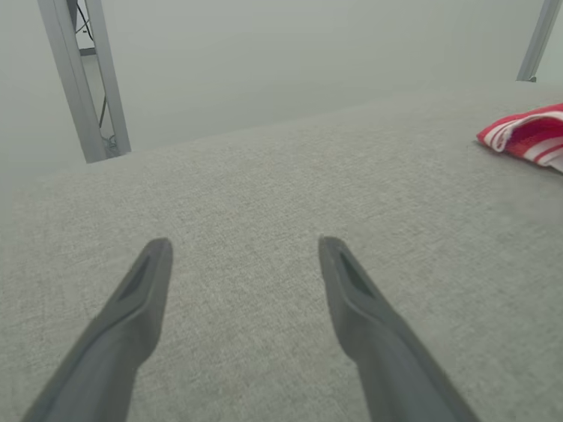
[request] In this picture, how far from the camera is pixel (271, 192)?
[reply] roughly 22.0 cm
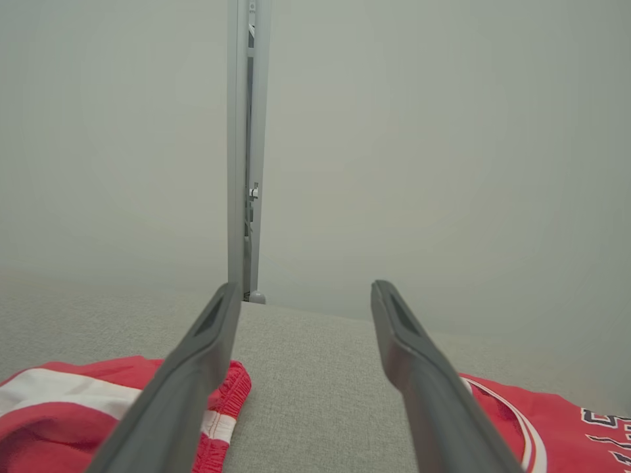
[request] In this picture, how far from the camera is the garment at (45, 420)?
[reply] roughly 12.2 cm
